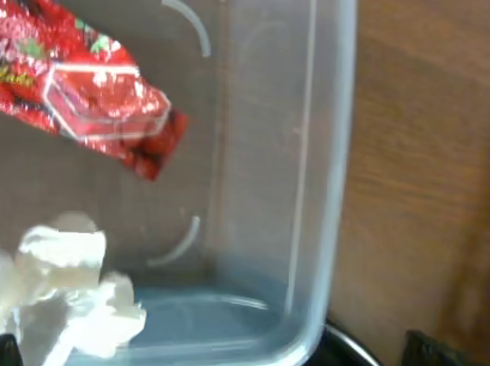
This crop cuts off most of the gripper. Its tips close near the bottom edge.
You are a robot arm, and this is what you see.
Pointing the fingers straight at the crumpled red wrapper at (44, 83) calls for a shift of 7.5 cm left and 4.9 cm up.
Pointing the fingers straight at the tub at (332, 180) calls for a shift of 4.1 cm right and 2.5 cm up.
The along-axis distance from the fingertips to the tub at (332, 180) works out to 5.4 cm.
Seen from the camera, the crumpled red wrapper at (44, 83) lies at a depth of 17.5 cm.
